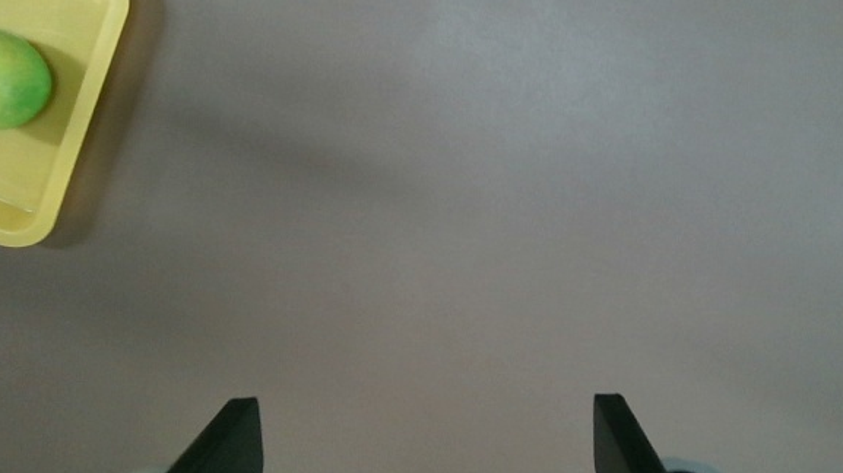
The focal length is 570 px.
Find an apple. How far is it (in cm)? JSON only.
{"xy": [16, 78], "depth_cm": 41.9}
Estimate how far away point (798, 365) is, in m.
0.597
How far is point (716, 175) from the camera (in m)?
0.536
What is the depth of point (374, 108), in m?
0.499
